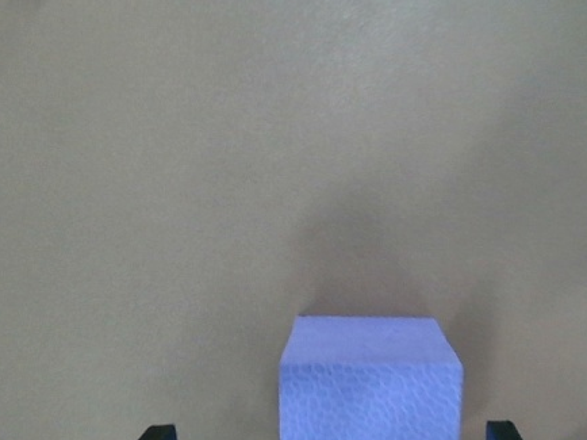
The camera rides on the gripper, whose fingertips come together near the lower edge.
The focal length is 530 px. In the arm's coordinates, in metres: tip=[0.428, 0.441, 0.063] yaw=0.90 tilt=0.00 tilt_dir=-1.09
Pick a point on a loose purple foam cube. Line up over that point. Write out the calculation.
Loose purple foam cube: pixel (371, 421)
Going straight down, the gripper lands at: (332, 430)
Error right in the image ≈ 0.012 m
Error up in the image ≈ 0.002 m
Image right, in the arm's axes = (cos(yaw), sin(yaw)) = (cos(0.90), sin(0.90)) = (0.622, 0.783)
Image up, in the arm's axes = (-sin(yaw), cos(yaw)) = (-0.783, 0.622)
Move = error right × image right + error up × image up = 0.012 × (0.622, 0.783) + 0.002 × (-0.783, 0.622) = (0.006, 0.011) m
Target = tip + move = (0.428, 0.441) + (0.006, 0.011) = (0.434, 0.452) m
Distance to move = √(0.006² + 0.011²) = 0.013 m
Lined up to begin with (within 0.02 m)? 0.013 < 0.02, so yes
